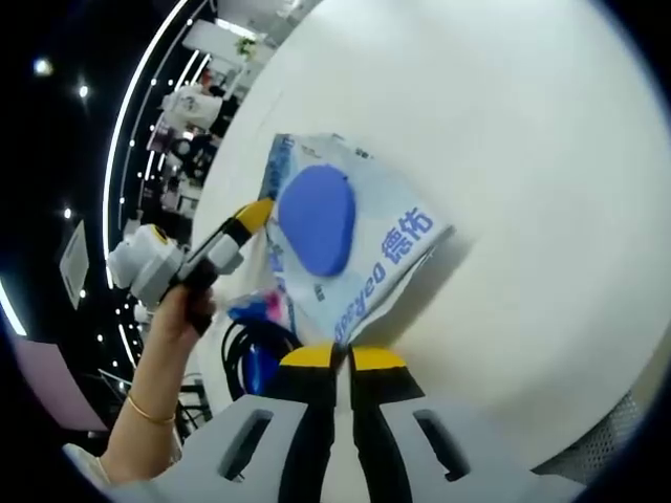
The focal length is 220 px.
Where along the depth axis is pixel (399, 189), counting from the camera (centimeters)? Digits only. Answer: 11.2
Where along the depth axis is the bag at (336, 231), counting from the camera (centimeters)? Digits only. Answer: 14.0
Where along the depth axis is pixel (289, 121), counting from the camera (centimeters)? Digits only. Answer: 27.0
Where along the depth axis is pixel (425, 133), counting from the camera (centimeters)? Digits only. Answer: 11.7
